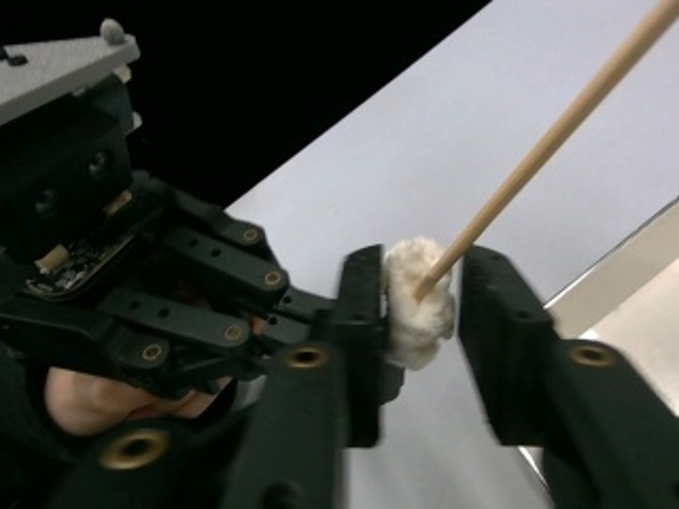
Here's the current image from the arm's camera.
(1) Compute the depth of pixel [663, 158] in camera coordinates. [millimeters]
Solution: Its depth is about 194mm.
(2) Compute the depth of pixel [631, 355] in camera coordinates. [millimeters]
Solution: Its depth is about 147mm.
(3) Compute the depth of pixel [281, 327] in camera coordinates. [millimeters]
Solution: Its depth is about 143mm.
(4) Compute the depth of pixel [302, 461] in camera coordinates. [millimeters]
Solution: Its depth is about 51mm.
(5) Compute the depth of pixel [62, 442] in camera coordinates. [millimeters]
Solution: Its depth is about 205mm.
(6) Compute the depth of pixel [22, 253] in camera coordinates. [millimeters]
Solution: Its depth is about 141mm.
